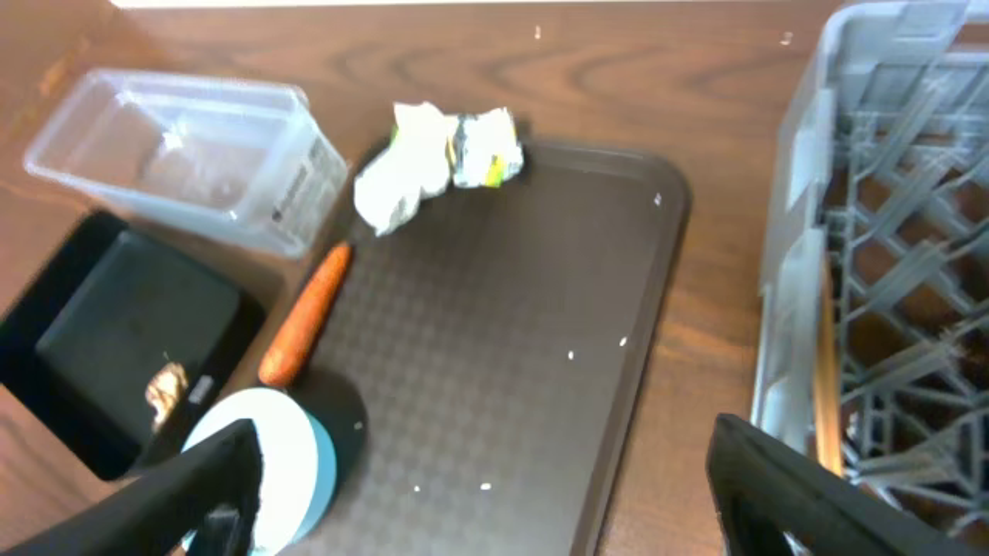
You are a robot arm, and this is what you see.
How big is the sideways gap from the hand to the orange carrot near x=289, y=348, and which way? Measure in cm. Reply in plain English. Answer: The left/right displacement of the orange carrot near x=289, y=348 relative to the tool tip is 16.7 cm left.
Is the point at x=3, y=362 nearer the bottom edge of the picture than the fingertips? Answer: No.
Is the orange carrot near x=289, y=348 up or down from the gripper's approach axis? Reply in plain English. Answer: In gripper coordinates, the vertical direction toward the orange carrot near x=289, y=348 is down.
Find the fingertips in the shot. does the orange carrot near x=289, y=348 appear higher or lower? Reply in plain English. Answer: The orange carrot near x=289, y=348 is higher in the shot.
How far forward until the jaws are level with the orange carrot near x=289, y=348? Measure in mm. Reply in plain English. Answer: Ignoring sideways offset, the orange carrot near x=289, y=348 is ahead of the fingertips along the gripper's axis by 277 mm.
